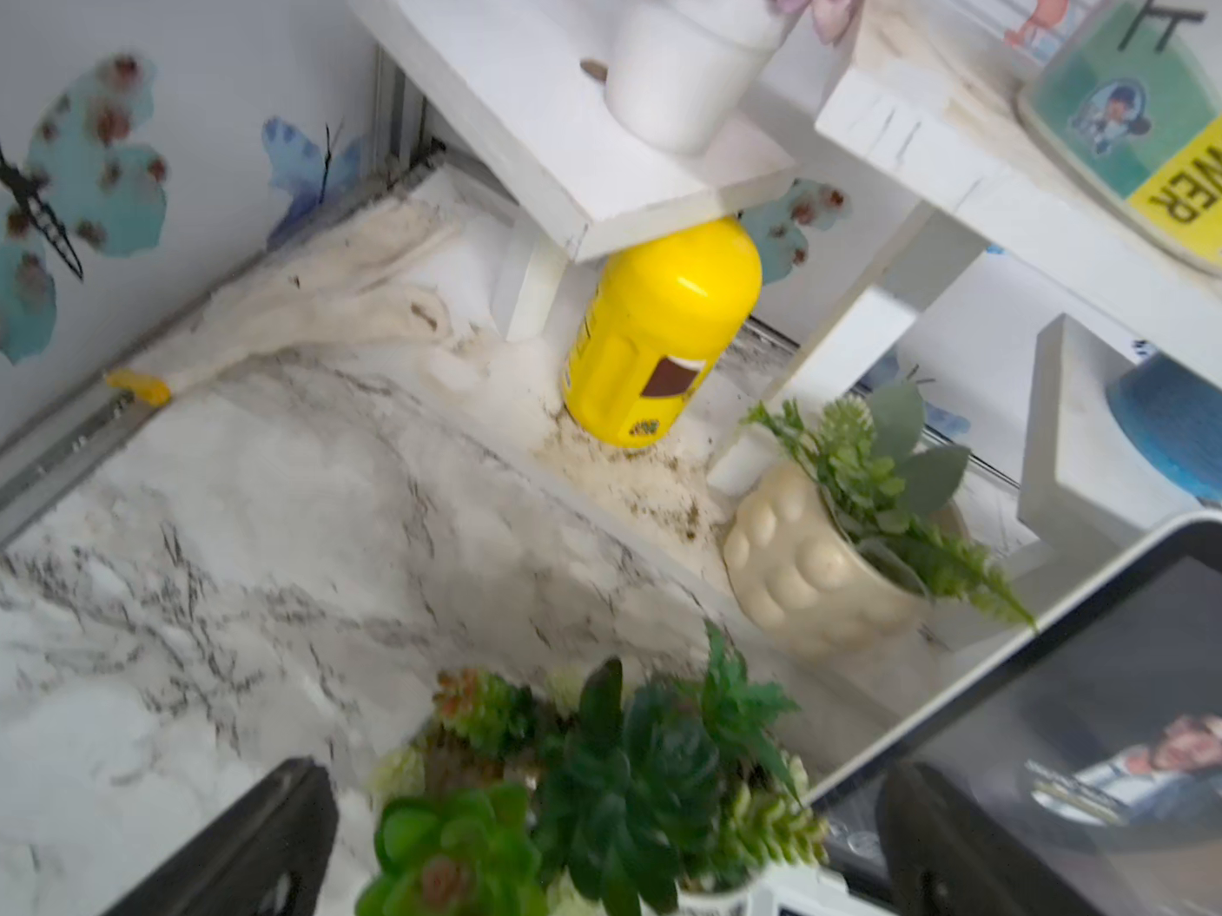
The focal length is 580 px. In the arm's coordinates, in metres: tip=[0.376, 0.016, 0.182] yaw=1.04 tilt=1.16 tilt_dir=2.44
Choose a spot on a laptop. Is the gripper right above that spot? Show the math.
Laptop: at (1188, 742)
Spot straight below the gripper: (475, 858)
Offset right in the image ≈ 0.210 m
Offset up in the image ≈ 0.027 m
Image right, in the arm's axes = (cos(yaw), sin(yaw)) = (cos(1.04), sin(1.04)) = (0.506, 0.862)
Image up, in the arm's axes = (-sin(yaw), cos(yaw)) = (-0.862, 0.506)
Move = offset right · image right + offset up · image up = 0.210 · (0.506, 0.862) + 0.027 · (-0.862, 0.506) = (0.083, 0.195) m
New position = tip + move = (0.376, 0.016) + (0.083, 0.195) = (0.459, 0.211) m
Length of the move = √(0.083² + 0.195²) = 0.212 m
Lined up (within 0.02 m)? 0.212 ≥ 0.02, so no
